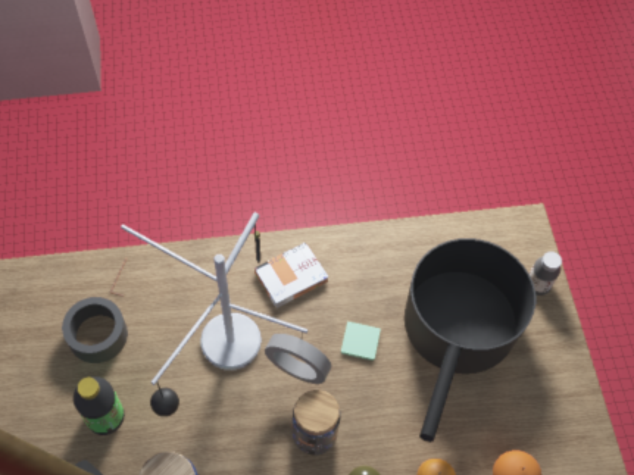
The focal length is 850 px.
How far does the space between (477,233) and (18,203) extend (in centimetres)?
138.4

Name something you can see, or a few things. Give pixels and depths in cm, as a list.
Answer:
- tile [361,341]: 144.6 cm
- box [290,275]: 149.2 cm

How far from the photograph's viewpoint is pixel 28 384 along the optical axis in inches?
55.01

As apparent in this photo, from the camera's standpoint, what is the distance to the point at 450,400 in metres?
1.410

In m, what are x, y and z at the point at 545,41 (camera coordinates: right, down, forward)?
(0.709, -0.609, 2.713)

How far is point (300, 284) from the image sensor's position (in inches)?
58.42

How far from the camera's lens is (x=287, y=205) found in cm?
238.5

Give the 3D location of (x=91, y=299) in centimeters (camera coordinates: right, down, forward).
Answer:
(-38.3, 10.5, 142.7)

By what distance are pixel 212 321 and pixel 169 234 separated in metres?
0.917

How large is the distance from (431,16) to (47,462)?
6.997 ft

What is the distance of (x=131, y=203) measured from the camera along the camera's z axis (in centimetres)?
237.2

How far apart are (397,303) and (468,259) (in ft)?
0.470

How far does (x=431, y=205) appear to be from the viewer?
7.873ft

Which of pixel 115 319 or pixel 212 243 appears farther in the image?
pixel 212 243

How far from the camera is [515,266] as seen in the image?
142.8cm

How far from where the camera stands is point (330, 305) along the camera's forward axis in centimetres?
148.9
